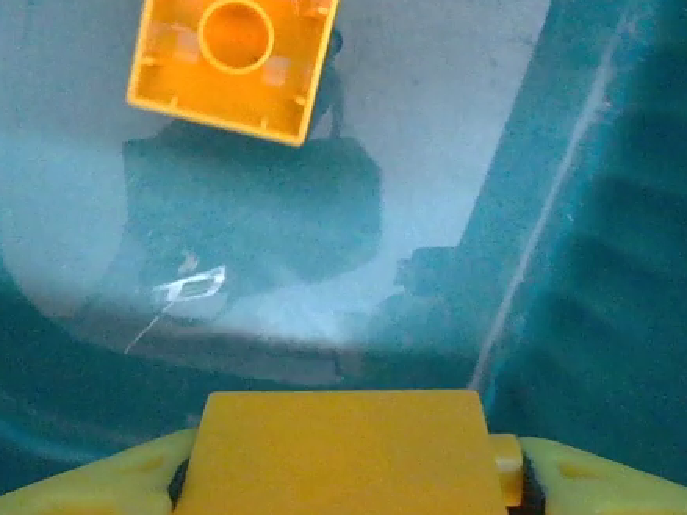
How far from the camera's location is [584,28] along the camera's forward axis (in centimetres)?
13.8

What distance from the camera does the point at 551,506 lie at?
0.226 feet

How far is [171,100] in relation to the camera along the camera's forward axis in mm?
109

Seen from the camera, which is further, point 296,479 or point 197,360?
point 197,360

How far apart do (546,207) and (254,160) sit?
7.3cm

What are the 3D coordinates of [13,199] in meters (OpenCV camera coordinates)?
(-0.070, -0.012, 0.130)

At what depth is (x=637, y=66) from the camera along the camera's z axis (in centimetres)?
13.9

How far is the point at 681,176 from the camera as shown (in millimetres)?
125

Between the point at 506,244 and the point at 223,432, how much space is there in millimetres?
96

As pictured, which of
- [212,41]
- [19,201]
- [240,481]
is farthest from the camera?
[19,201]

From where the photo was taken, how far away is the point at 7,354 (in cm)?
14.0

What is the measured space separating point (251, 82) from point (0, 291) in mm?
75

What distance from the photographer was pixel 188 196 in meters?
0.14

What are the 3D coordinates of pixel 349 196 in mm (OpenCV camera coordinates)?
(1, -14, 142)

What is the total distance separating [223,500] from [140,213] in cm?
8.2

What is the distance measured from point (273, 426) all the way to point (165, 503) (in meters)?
0.02

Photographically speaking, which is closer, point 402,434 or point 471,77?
point 402,434

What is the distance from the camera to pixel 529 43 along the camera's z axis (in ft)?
0.45

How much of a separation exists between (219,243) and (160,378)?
37 mm

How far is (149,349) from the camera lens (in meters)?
0.15

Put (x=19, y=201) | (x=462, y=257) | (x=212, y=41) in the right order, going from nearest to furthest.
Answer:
(x=212, y=41) → (x=19, y=201) → (x=462, y=257)

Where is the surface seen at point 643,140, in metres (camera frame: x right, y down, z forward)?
(0.068, -0.027, 0.136)

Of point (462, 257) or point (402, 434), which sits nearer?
point (402, 434)
